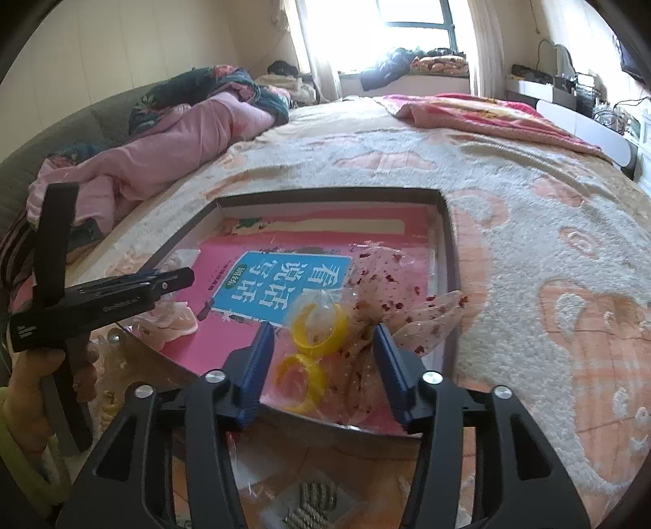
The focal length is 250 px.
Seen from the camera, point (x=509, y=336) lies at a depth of 134 mm.
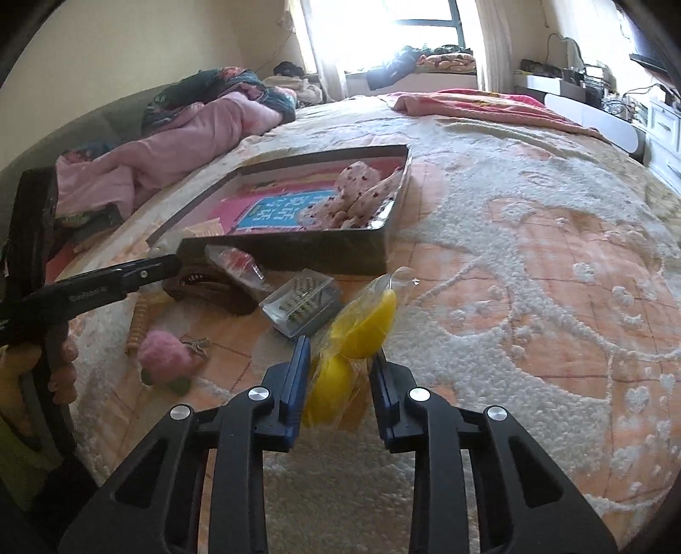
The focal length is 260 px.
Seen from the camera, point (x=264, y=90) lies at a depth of 954 mm.
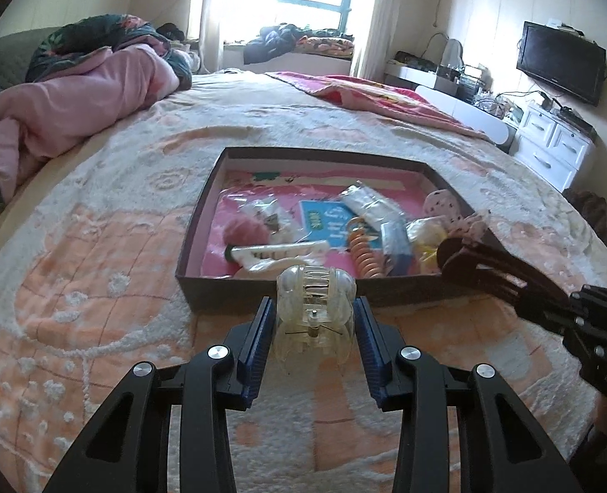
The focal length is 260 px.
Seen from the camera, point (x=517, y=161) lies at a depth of 733 mm.
